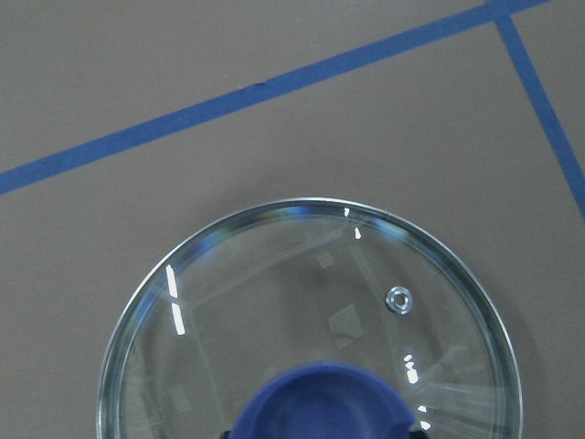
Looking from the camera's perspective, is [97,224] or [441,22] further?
[441,22]

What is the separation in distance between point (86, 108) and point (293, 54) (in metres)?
0.11

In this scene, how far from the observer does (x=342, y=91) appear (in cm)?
21.8

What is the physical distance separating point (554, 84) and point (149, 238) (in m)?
0.23

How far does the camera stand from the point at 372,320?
0.20m

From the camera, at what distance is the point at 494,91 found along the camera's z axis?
0.734ft

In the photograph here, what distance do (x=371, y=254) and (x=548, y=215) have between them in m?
0.10

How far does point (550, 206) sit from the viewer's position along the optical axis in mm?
220

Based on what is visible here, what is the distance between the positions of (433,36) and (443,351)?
6.38 inches

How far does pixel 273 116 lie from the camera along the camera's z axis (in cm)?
21.4

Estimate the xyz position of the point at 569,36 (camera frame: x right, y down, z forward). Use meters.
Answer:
(0.151, -0.101, 0.230)

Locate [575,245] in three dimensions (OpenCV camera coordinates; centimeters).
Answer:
(14.7, 1.3, 21.9)

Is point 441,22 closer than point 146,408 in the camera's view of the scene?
No

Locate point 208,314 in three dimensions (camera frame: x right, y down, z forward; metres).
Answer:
(-0.039, 0.044, 0.200)

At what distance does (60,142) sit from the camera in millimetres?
206

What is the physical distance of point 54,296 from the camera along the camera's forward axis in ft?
0.65

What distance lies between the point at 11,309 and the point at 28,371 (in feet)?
0.10

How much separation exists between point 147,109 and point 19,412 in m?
0.15

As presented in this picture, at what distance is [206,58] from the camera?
0.705ft

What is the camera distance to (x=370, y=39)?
0.728 ft
